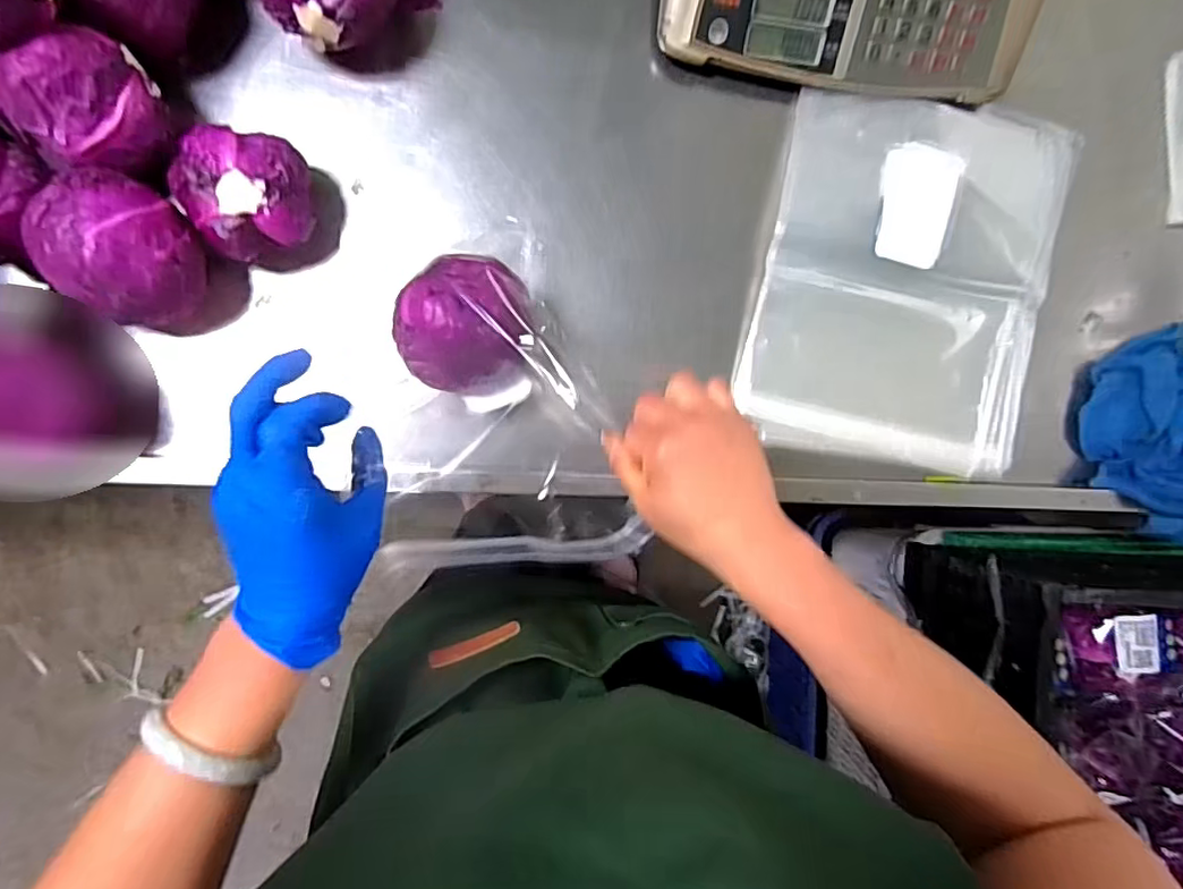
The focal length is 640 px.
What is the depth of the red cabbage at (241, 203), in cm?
53.2
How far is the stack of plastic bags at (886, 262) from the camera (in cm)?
62.0
